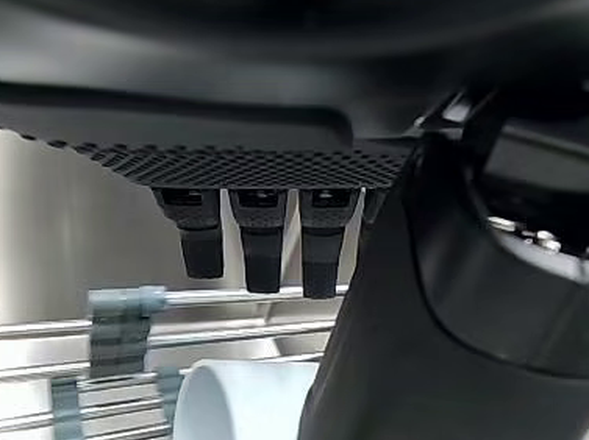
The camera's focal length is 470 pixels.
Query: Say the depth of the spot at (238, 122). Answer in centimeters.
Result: The camera is 6 cm from the spot at (238, 122).
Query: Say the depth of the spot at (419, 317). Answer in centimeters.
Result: The camera is 6 cm from the spot at (419, 317).
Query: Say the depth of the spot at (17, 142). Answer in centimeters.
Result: The camera is 30 cm from the spot at (17, 142).
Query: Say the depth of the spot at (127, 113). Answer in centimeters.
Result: The camera is 6 cm from the spot at (127, 113).
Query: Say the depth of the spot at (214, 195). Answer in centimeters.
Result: The camera is 14 cm from the spot at (214, 195).
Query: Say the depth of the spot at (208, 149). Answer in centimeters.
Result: The camera is 8 cm from the spot at (208, 149).
